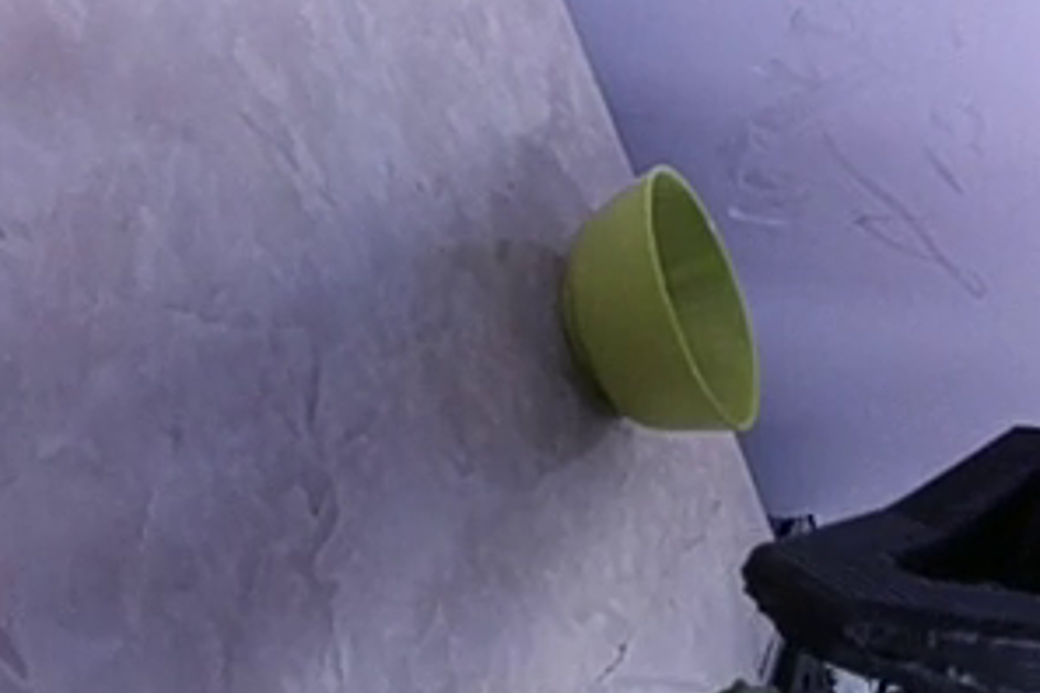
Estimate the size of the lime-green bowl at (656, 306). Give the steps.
Physical size ≈ 9.7 cm
Opposite edges: (624, 191), (683, 429)
Size in the image = sqrt((683 - 624)^2 + (429 - 191)^2) = 245 px
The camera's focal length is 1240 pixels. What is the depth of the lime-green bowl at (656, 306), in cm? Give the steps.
Distance from the camera = focal length * physical size / size in the image = 1240 * 9.7 / 245 = 49.1 cm
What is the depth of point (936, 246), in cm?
69.3
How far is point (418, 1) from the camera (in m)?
0.448
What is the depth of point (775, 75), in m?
0.674
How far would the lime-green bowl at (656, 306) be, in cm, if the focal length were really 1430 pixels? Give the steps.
Distance from the camera = focal length * physical size / size in the image = 1430 * 9.7 / 245 = 56.6 cm
